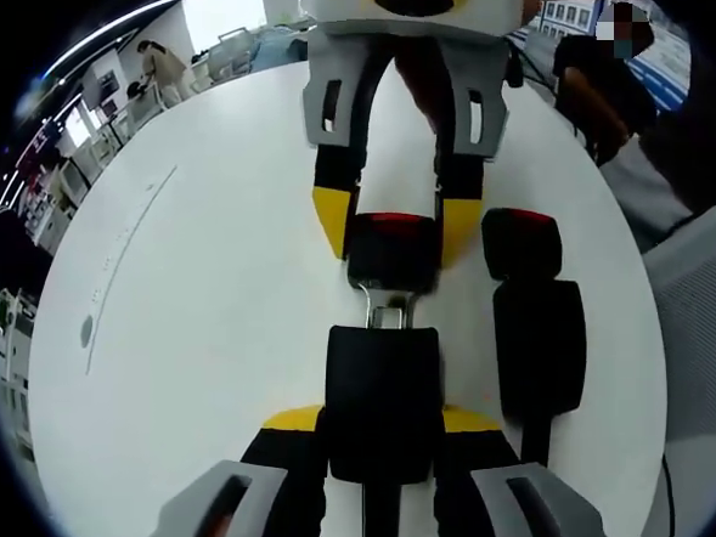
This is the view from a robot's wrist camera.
Pixel x=354, y=310 or pixel x=218, y=124, which one's closer?
Pixel x=354, y=310, I think.

Tell me how much more distant pixel x=466, y=256 is than pixel x=260, y=419. (Unit: centimeters)
Close to 3.8 cm.

Let me know the depth of pixel x=216, y=225. (Unit: centimeters)
19.9 cm from the camera.

what depth is pixel x=401, y=496 at
(Unit: centimeters)
Pixel x=401, y=496 sits about 9.5 cm away.

What's the camera depth reading for pixel x=289, y=191? (Unit: centimeters)
That's 20.7 cm.

How far is pixel x=466, y=256 located from pixel x=216, y=225? (Unit: centimeters)
Looks like 19.9 cm.

